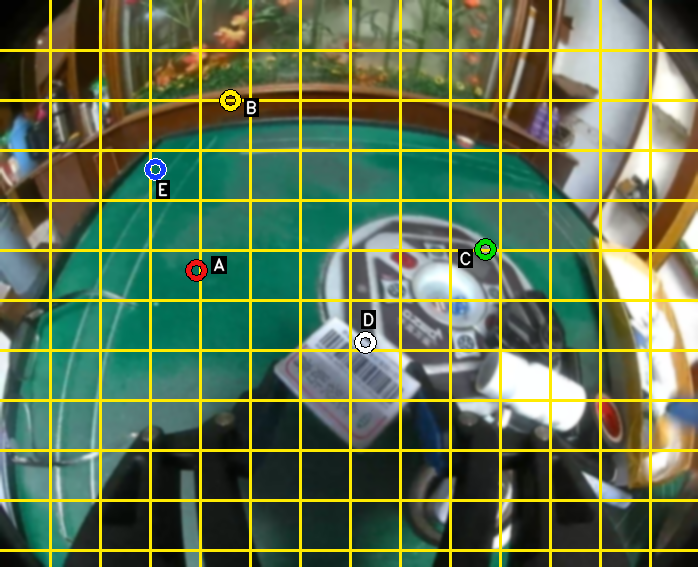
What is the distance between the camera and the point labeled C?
24.2cm
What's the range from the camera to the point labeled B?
80.7cm
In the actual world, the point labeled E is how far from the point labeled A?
26.3cm
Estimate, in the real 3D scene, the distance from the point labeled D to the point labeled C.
20.4cm
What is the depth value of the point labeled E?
29.6cm
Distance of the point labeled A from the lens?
18.9cm
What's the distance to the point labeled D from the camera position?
10.1cm
